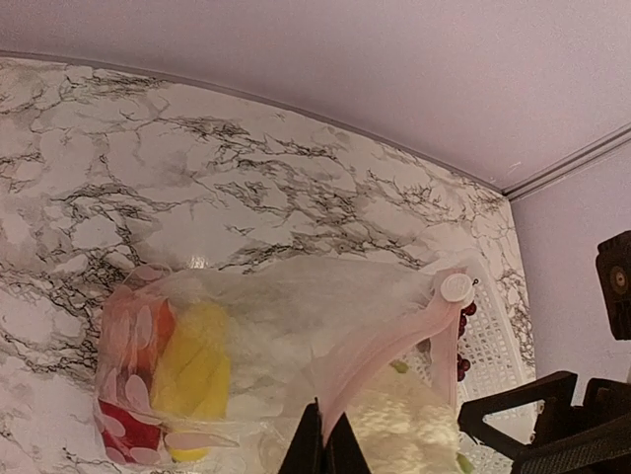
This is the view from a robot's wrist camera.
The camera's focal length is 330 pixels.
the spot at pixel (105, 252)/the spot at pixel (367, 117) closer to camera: The spot at pixel (105, 252)
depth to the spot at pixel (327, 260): 443 mm
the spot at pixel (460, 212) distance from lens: 632 mm
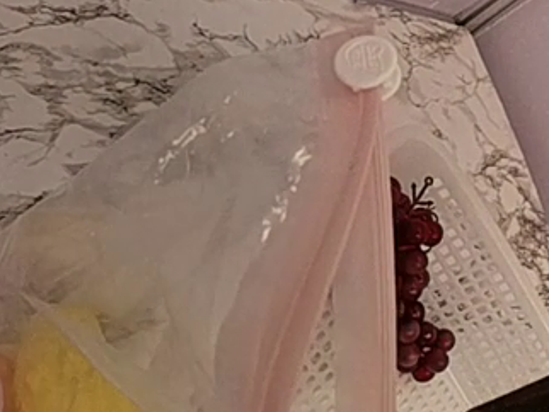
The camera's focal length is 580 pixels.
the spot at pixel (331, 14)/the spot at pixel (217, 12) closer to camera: The spot at pixel (217, 12)
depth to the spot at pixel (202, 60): 480 mm
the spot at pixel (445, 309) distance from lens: 482 mm
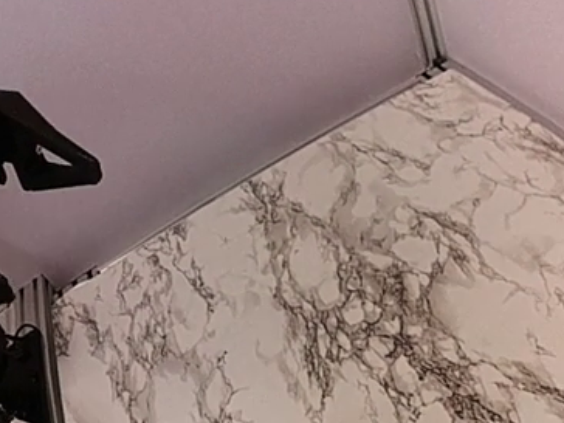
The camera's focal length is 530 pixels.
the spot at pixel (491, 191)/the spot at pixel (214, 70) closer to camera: The spot at pixel (491, 191)
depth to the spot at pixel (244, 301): 608 mm
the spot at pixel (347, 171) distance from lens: 698 mm
